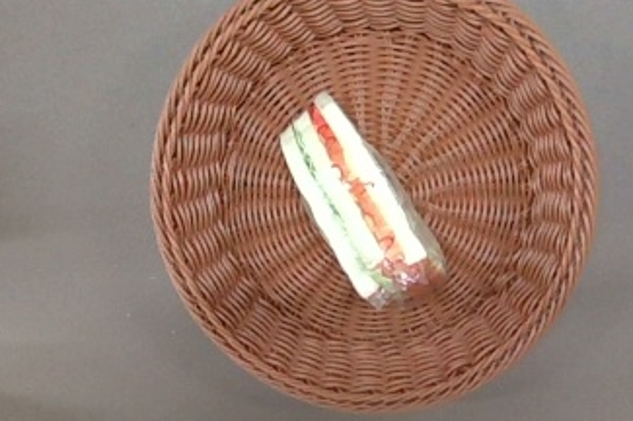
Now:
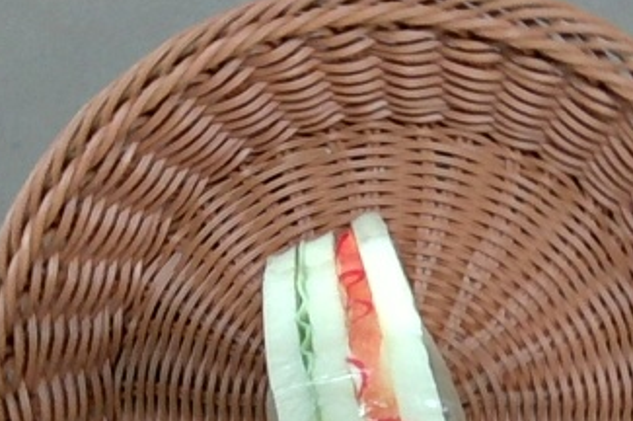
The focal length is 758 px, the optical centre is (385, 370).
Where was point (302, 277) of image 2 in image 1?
[299, 137]
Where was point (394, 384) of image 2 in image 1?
[354, 168]
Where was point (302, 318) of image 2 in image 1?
[306, 157]
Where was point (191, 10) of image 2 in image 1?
[196, 19]
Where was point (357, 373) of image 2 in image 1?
[337, 170]
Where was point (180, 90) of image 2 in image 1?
[210, 66]
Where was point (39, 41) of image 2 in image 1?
[126, 66]
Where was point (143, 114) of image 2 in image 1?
[197, 84]
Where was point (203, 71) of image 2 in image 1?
[217, 53]
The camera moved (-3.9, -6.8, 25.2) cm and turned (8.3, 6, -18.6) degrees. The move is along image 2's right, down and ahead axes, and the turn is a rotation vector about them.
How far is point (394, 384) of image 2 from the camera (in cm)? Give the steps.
Match in image 1: (354, 168)
Lens distortion: small
Without the rotation = (354, 168) rotated by (-8.3, -6, 18.6) degrees = (325, 267)
Shift in y = 267 - 384 = -117 px
Pixels from centre = 267 - 370 = -103 px
Depth = (focal length · move down - pixels from centre · move ahead) / shift = (758 · (-6.8) - (-103) · 25.2) / (-117) = (-5154.4 - (-2595.6)) / (-117) = -2558.8 / (-117) = 21.9 cm
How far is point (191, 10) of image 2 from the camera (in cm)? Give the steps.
Match in image 1: (196, 19)
Lens distortion: small
Without the rotation = (196, 19) rotated by (-8.3, -6, 18.6) degrees = (226, 85)
Shift in y = 85 - 10 = 75 px
Pixels from centre = 85 - 370 = -285 px
Depth = (focal length · move down - pixels from centre · move ahead) / shift = (758 · (-6.8) - (-285) · 25.2) / 75 = (-5154.4 - (-7182)) / 75 = 2027.6 / 75 = 27.0 cm
